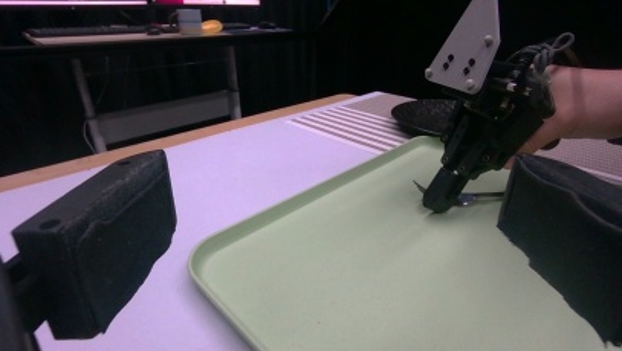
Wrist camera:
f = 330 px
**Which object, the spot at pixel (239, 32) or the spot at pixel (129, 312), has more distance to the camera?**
the spot at pixel (239, 32)

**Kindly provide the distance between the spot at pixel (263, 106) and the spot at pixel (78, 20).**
about 98.7 cm

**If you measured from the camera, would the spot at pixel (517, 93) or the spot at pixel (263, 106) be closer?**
the spot at pixel (517, 93)

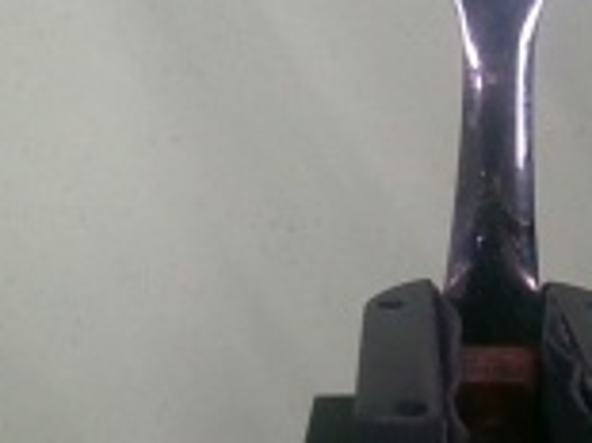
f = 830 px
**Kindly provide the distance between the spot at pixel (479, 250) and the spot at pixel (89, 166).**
about 11.5 cm

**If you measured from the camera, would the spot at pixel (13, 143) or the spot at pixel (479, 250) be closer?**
the spot at pixel (479, 250)

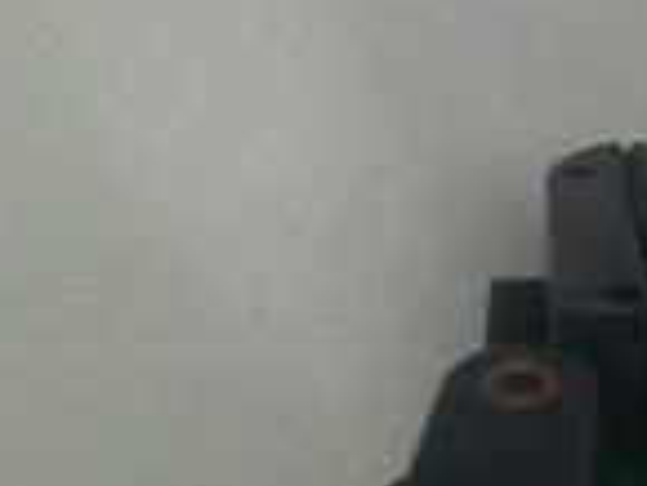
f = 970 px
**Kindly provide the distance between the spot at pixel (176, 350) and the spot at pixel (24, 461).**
about 2.0 cm

